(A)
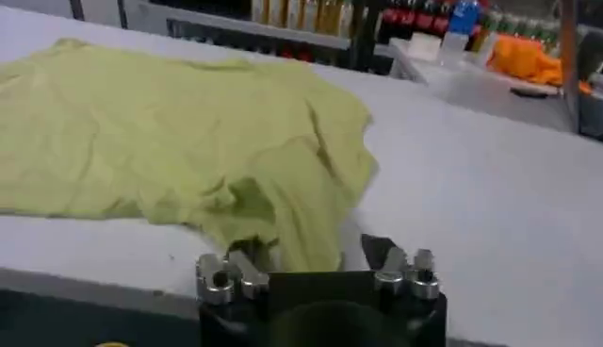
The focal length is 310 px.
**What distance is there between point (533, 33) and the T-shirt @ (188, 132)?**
154.0 cm

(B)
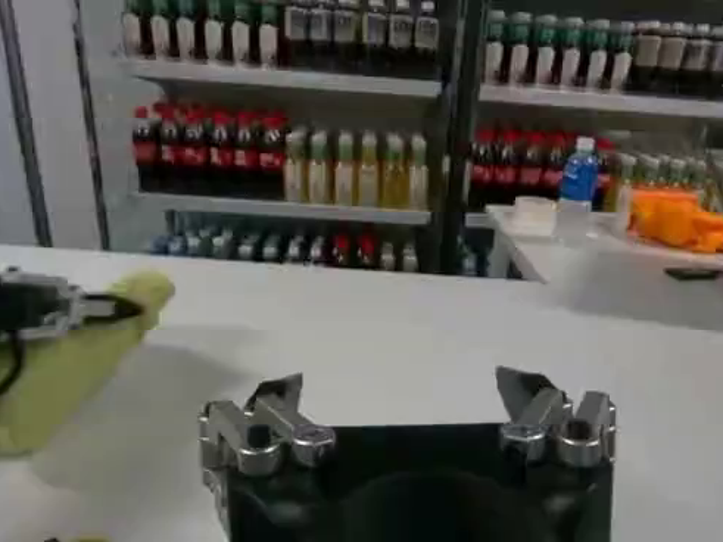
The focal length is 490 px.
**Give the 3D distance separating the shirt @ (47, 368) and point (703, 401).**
55.9 cm

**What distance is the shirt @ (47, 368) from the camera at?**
35.0 cm

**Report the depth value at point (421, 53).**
135.9 cm

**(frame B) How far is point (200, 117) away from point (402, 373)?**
120.9 cm

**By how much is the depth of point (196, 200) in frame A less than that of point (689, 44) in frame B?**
103.5 cm

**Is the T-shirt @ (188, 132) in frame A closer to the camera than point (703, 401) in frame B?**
Yes

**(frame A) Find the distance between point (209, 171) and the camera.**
30.5 cm

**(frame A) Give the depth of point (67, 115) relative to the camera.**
34.9 cm

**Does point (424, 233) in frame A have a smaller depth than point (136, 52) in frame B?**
Yes

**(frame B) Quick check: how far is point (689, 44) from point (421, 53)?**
74.8 cm

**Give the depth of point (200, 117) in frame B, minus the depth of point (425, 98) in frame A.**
81.9 cm

